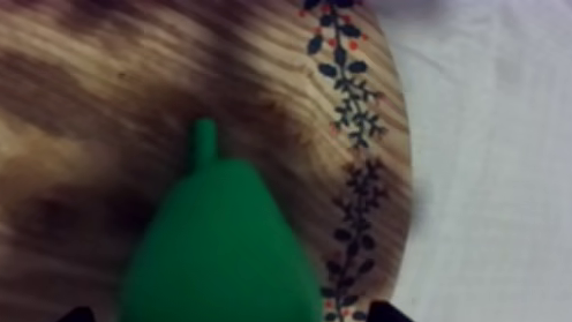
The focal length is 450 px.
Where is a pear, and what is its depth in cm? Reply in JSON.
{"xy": [221, 300], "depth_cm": 11.7}
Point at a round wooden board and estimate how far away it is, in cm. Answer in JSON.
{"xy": [28, 99], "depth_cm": 13.7}
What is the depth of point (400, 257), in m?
0.176
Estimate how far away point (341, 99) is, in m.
0.154
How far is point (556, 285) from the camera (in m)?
0.220
